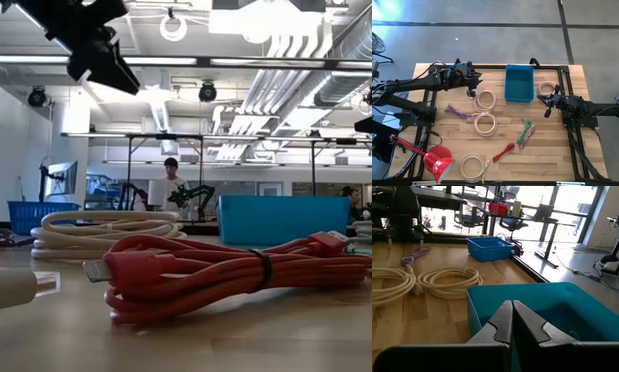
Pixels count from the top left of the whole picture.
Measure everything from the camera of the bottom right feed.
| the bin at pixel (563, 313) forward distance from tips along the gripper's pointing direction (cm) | 23.5 |
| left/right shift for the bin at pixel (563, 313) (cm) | 13.9 right |
